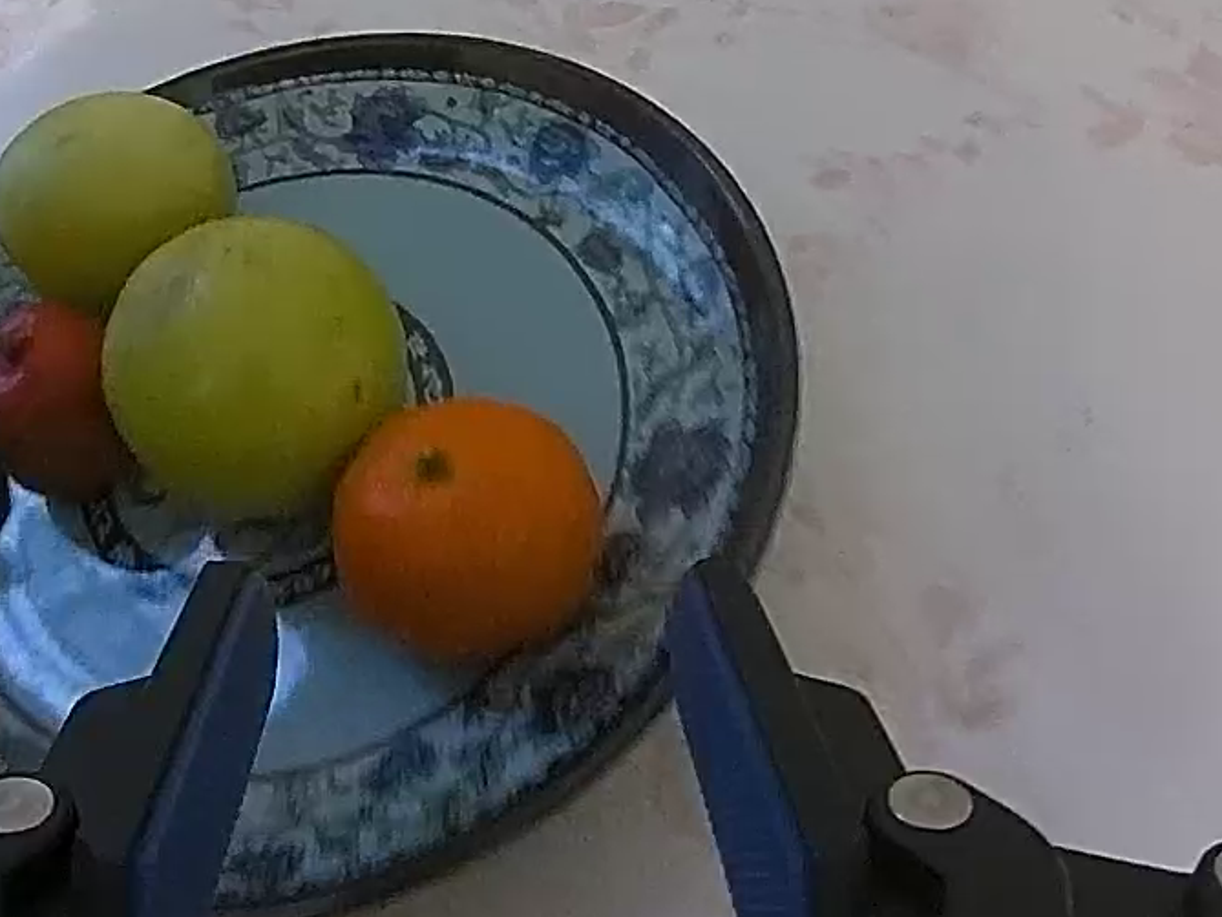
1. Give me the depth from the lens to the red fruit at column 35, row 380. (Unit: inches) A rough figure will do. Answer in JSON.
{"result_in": 7}
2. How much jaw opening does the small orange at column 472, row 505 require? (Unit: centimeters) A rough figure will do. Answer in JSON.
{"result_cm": 3}
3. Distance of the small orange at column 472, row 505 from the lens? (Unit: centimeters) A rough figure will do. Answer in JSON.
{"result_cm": 14}
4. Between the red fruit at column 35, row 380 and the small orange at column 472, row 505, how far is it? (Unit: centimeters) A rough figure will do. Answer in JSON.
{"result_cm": 8}
